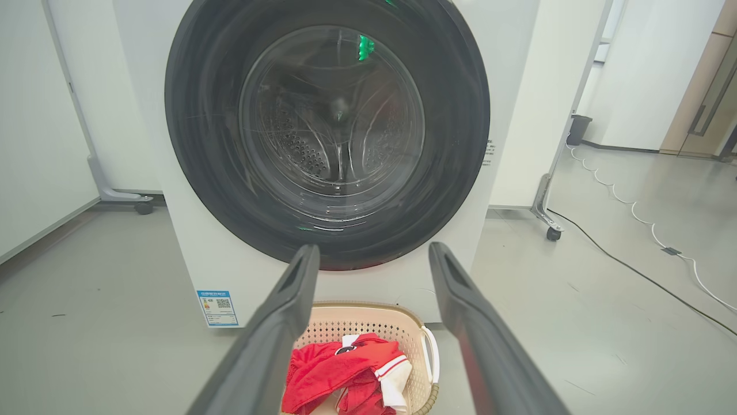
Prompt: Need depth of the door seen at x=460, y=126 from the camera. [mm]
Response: Somewhere near 374 mm.

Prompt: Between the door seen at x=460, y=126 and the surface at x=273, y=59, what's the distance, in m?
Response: I get 0.262 m.

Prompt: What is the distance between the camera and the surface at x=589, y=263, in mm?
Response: Close to 861 mm.

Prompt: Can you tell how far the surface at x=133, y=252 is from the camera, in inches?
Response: Estimated at 27.7 in.

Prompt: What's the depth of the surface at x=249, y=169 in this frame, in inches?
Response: Estimated at 16.7 in.

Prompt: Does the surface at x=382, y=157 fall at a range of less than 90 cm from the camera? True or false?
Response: True

